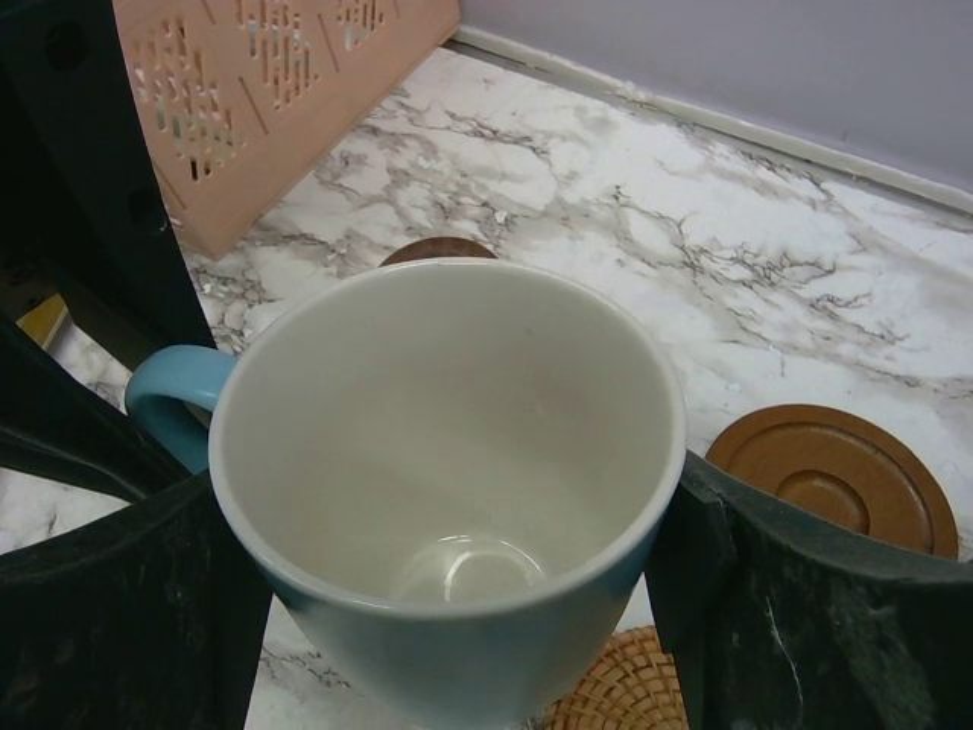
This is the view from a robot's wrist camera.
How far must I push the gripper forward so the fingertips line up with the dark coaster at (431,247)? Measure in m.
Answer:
Approximately 0.230 m.
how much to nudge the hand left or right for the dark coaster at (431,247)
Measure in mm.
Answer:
28 mm to the left, roughly.
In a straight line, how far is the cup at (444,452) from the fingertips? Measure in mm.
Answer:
Close to 7 mm.
